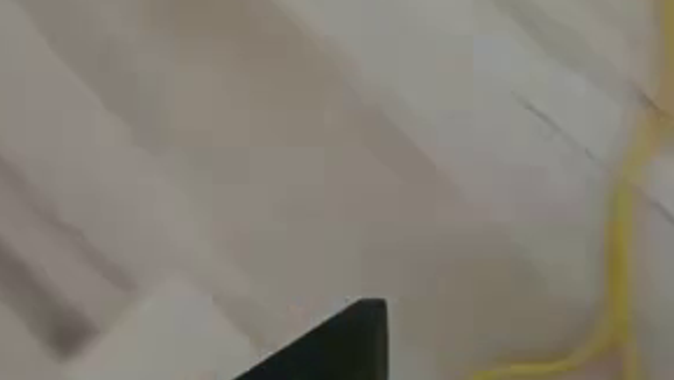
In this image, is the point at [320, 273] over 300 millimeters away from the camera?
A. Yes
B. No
B. No
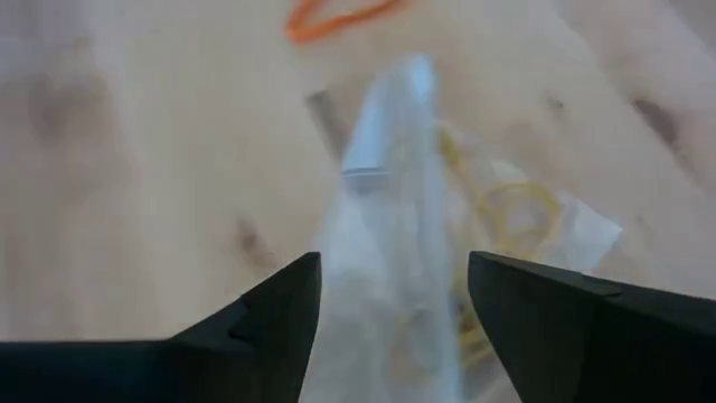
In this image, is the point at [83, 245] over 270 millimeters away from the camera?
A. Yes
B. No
B. No
